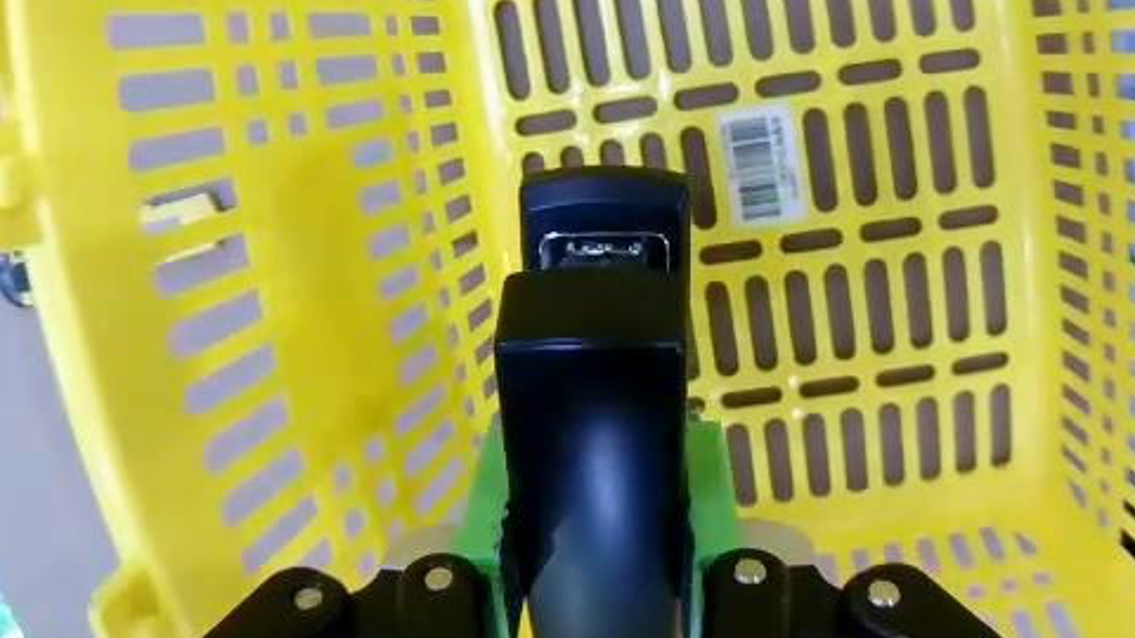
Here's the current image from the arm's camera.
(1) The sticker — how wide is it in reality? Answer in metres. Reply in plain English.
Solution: Maybe 0.021 m.
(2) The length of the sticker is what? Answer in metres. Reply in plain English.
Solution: Roughly 0.035 m at its longest.
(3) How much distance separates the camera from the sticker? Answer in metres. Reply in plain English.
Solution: Looks like 0.253 m.
